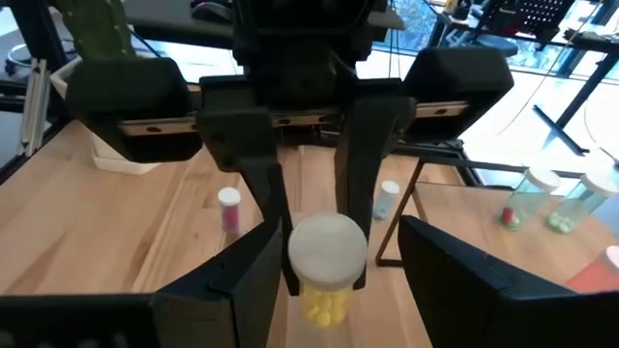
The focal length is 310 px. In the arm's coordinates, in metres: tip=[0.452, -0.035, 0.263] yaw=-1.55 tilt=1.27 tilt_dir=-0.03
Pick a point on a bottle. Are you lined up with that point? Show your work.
Bottle: at (596, 188)
Spot straight below the gripper: (345, 227)
Offset right in the picture: about 0.247 m
Offset up in the picture: about 0.131 m
Picture right, in the arm's axes = (cos(yaw), sin(yaw)) = (cos(-1.55), sin(-1.55)) = (0.021, -1.000)
Picture up, in the arm's axes = (-sin(yaw), cos(yaw)) = (1.000, 0.021)
Move = offset right * picture right + offset up * picture up = 0.247 * (0.021, -1.000) + 0.131 * (1.000, 0.021) = (0.136, -0.244) m
Goal = tip + move = (0.452, -0.035) + (0.136, -0.244) = (0.588, -0.279) m
Length of the move = sqrt(0.136^2 + (-0.244)^2) = 0.279 m
Lined up (within 0.02 m)? 0.279 >= 0.02, so no
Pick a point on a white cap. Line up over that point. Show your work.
White cap: at (327, 243)
Spot straight below the gripper: (345, 227)
Offset right in the picture: about -0.007 m
Offset up in the picture: about -0.011 m
Picture right, in the arm's axes = (cos(yaw), sin(yaw)) = (cos(-1.55), sin(-1.55)) = (0.021, -1.000)
Picture up, in the arm's axes = (-sin(yaw), cos(yaw)) = (1.000, 0.021)
Move = offset right * picture right + offset up * picture up = -0.007 * (0.021, -1.000) + (-0.011) * (1.000, 0.021) = (-0.011, 0.007) m
Goal = tip + move = (0.452, -0.035) + (-0.011, 0.007) = (0.441, -0.028) m
Length of the move = sqrt((-0.011)^2 + 0.007^2) = 0.013 m
Lined up to begin with (within 0.02 m)? 0.013 < 0.02, so yes
